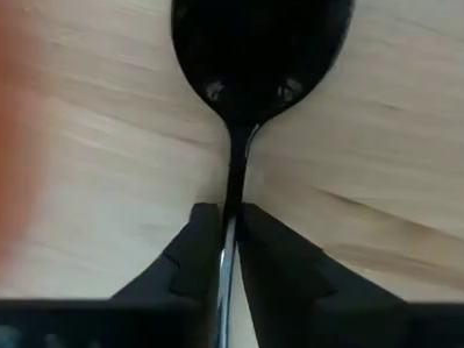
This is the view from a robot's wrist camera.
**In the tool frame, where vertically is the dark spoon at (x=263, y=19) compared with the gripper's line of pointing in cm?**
up by 5.4

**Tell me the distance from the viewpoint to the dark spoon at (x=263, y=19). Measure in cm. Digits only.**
8.1

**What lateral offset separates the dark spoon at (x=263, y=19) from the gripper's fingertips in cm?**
right by 0.4

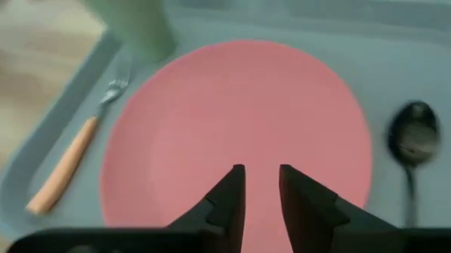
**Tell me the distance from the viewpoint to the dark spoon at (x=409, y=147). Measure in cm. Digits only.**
19.0

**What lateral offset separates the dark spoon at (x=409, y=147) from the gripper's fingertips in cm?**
right by 12.2

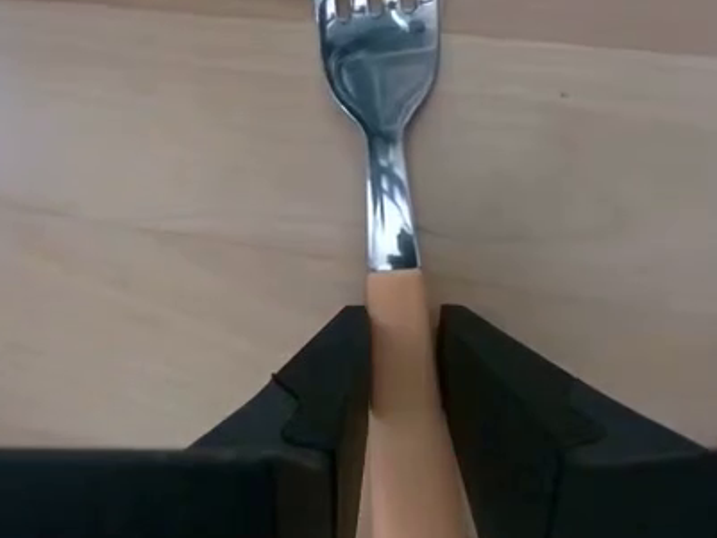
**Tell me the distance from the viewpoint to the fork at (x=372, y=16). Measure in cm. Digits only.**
11.5

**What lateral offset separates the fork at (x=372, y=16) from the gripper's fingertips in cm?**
left by 0.4

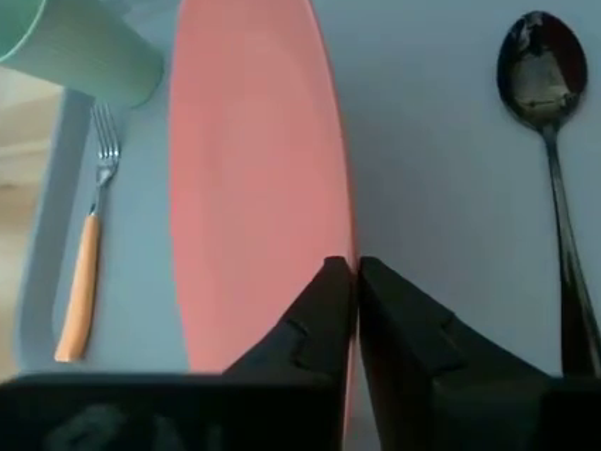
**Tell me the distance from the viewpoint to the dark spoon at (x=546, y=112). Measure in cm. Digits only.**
21.2

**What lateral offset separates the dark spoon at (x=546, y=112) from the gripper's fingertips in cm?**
right by 9.9

